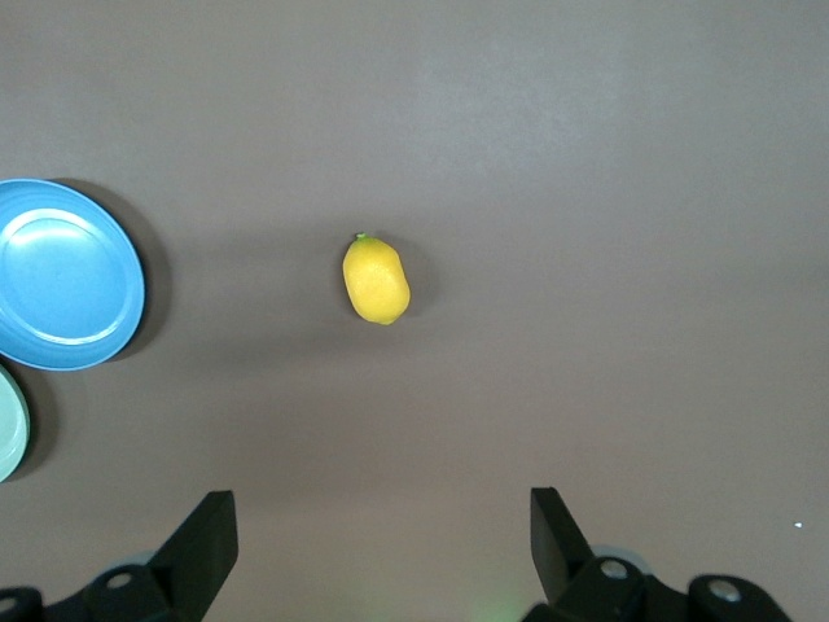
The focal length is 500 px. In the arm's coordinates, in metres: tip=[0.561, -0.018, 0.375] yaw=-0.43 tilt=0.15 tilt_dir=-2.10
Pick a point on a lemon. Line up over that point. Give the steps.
Lemon: at (372, 268)
Where the gripper would land: (407, 283)
Gap right in the image ≈ -0.032 m
Gap up in the image ≈ 0.017 m
Image right, in the arm's axes = (cos(yaw), sin(yaw)) = (cos(-0.43), sin(-0.43)) = (0.909, -0.417)
Image up, in the arm's axes = (-sin(yaw), cos(yaw)) = (0.417, 0.909)
Move = gap right · image right + gap up · image up = -0.032 · (0.909, -0.417) + 0.017 · (0.417, 0.909) = (-0.022, 0.029) m
Target = tip + move = (0.561, -0.018) + (-0.022, 0.029) = (0.539, 0.011) m
Distance to move = √((-0.022)² + 0.029²) = 0.036 m
Lined up already (within 0.02 m)? 0.036 ≥ 0.02, so no
